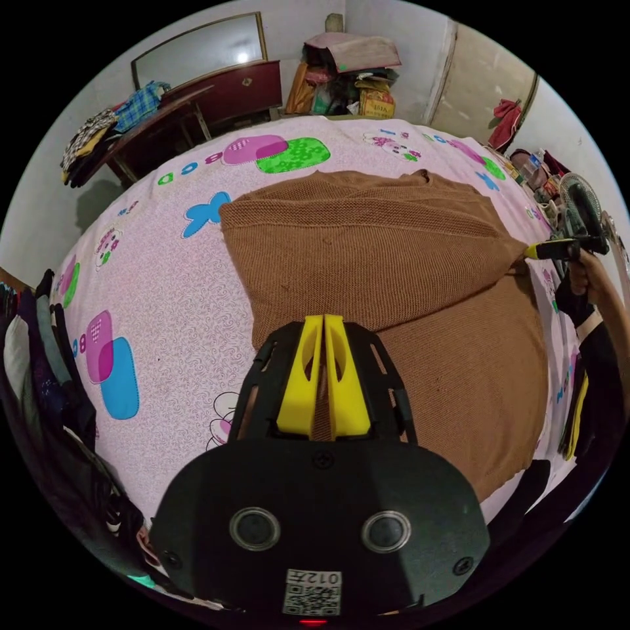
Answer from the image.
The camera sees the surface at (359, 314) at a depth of 19.1cm.
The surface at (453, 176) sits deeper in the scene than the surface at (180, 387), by 10.5cm.
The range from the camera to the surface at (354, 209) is 21.2cm.
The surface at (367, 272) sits 19.8cm from the camera.
